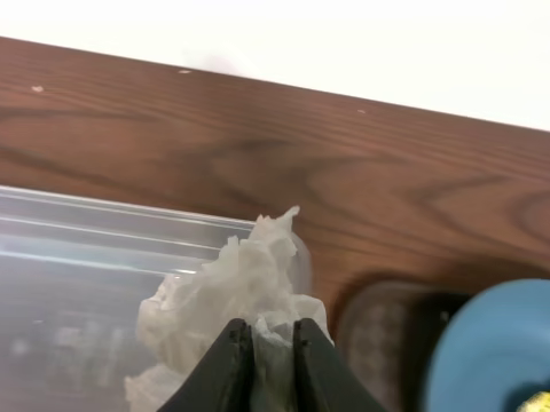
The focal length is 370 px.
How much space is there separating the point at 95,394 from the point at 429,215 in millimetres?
288

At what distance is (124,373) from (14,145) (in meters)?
0.201

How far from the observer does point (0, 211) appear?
0.877 ft

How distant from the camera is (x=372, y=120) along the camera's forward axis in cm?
36.3

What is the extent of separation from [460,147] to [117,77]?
333 mm

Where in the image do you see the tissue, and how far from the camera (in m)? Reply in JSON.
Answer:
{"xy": [242, 280], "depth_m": 0.102}

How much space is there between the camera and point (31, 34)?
33.2cm

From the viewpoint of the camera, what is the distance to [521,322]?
27.0 cm

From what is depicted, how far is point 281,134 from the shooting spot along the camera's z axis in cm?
34.0

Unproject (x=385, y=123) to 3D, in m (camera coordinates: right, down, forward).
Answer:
(0.108, -0.081, 0.365)

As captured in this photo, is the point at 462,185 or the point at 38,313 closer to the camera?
the point at 38,313

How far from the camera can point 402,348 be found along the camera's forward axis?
0.274 metres

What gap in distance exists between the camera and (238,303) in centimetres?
10.0

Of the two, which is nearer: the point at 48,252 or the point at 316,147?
the point at 48,252

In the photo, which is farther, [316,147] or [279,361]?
[316,147]

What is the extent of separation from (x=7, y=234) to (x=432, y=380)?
0.302 metres

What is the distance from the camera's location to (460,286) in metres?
0.306

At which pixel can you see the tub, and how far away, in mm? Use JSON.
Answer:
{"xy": [25, 263], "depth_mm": 255}

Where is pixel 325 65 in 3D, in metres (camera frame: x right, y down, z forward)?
(0.046, -0.126, 0.335)
